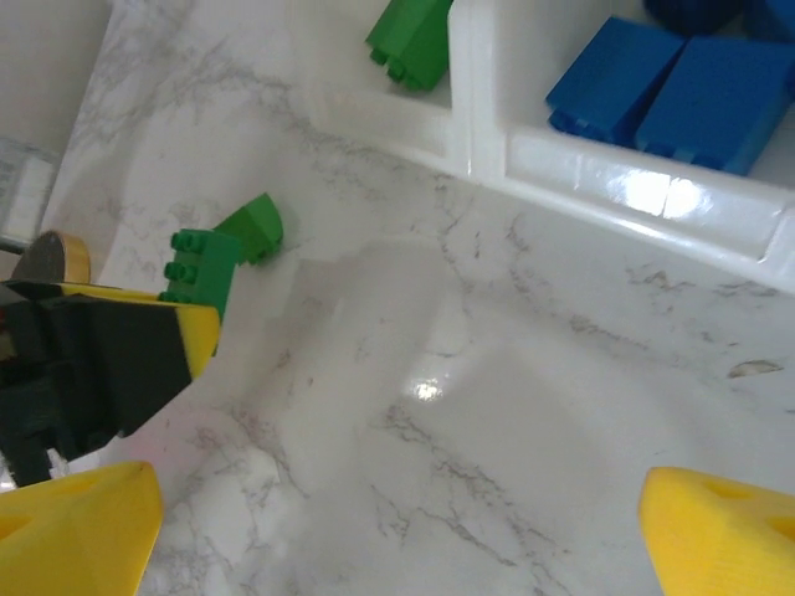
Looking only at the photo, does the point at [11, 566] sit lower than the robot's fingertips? Yes
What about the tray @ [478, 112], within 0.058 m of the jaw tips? No
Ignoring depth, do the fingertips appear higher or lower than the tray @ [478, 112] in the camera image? Lower
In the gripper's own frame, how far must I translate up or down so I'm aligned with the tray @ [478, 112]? Up by 0.060 m
